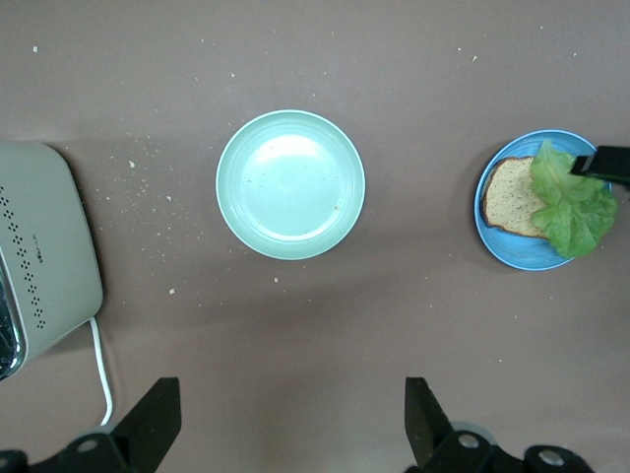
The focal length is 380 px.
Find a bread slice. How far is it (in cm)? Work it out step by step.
Pixel: (510, 199)
Opposite edges: (514, 158), (514, 233)
Apparent size = 233 − 158 = 75 px
Actual size ≈ 10.4 cm
Depth = focal length × actual size / apparent size = 380 × 10.4 / 75 = 52.7 cm
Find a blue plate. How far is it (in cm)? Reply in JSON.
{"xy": [528, 253], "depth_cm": 55.8}
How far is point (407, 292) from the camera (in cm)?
57.0
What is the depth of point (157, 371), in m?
0.57
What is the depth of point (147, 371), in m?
0.57
